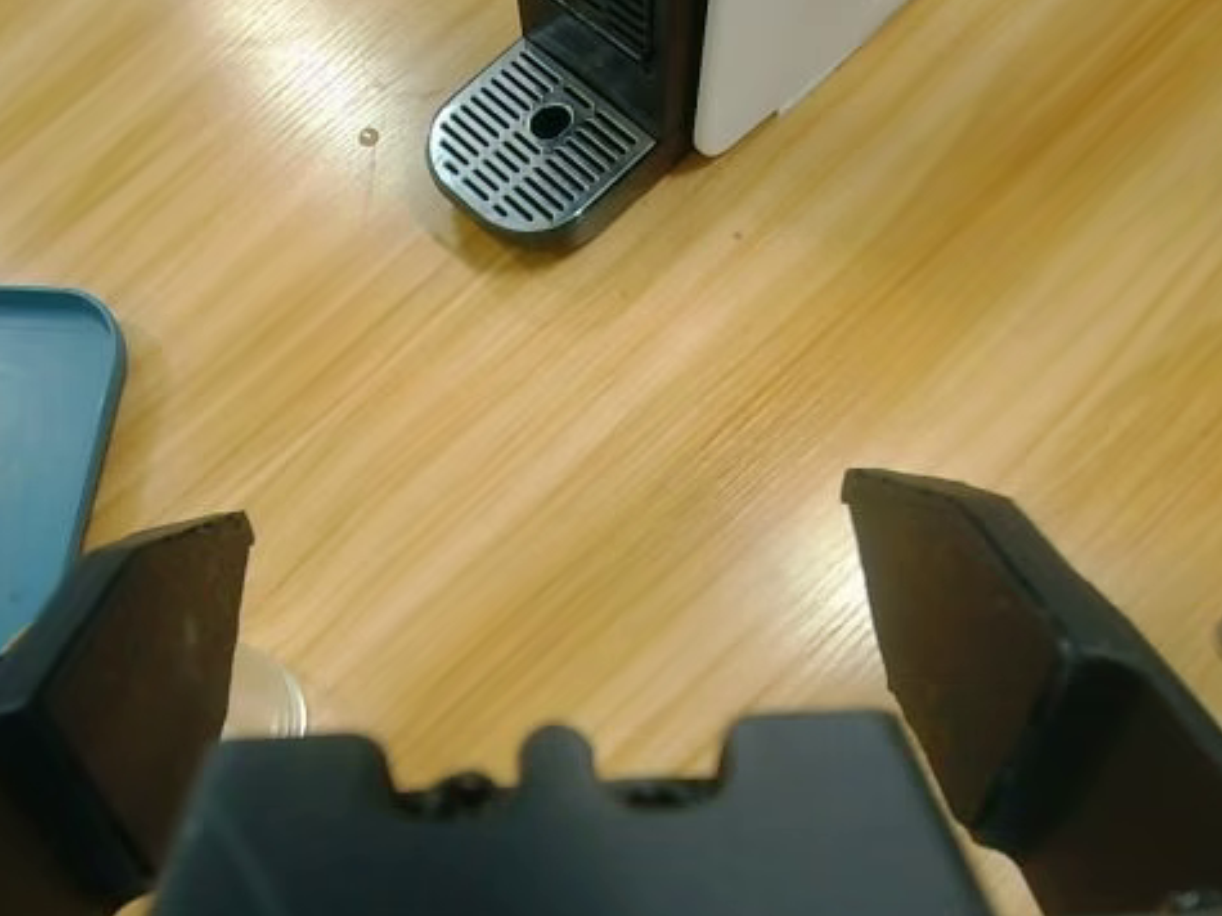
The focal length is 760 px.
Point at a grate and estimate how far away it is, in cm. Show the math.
Pixel: (528, 145)
Edge pixels: (468, 207), (586, 88)
Size in pixels = √((586 - 468)² + (207 - 88)²) = 168 px
Physical size ≈ 7.4 cm
Depth = focal length · physical size / size in pixels = 760 · 7.4 / 168 = 33.5 cm
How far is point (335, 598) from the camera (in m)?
0.312
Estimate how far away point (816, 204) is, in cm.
33.3
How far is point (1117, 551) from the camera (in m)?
0.288
